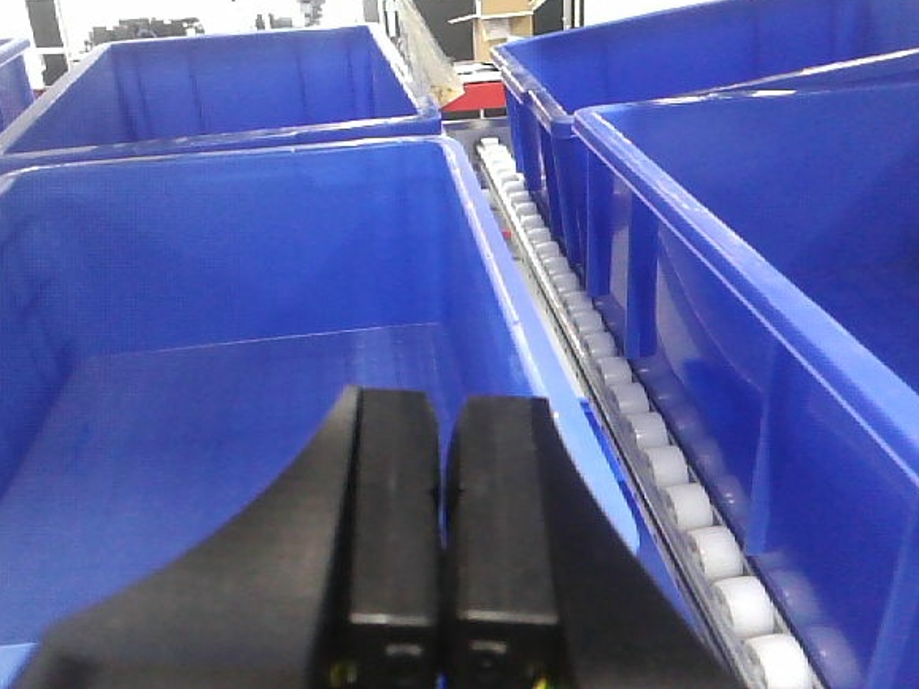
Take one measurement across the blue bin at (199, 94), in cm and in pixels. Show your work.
Physical span ≈ 34.7 cm
Opposite edges: (27, 111), (405, 75)
Span in pixels = √((405 - 27)² + (111 - 75)²) = 380 px
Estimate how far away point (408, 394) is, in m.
0.113
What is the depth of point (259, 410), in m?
0.551
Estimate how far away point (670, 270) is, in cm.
47.6
